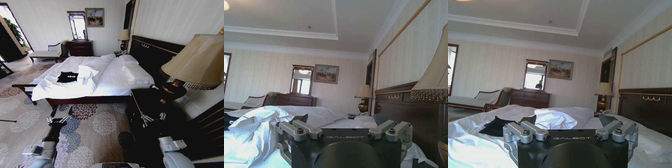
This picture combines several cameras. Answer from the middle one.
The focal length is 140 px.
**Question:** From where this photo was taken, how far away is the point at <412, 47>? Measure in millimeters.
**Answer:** Around 1469 millimeters.

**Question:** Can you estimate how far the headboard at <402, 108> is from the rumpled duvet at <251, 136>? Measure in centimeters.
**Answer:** Around 140.4 centimeters.

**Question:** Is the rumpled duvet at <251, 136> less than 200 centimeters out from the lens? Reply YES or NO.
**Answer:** YES.

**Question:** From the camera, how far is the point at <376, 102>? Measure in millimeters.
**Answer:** Around 2600 millimeters.

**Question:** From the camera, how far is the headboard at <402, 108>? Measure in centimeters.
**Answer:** Around 147.2 centimeters.

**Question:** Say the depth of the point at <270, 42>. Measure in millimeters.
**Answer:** Around 4320 millimeters.

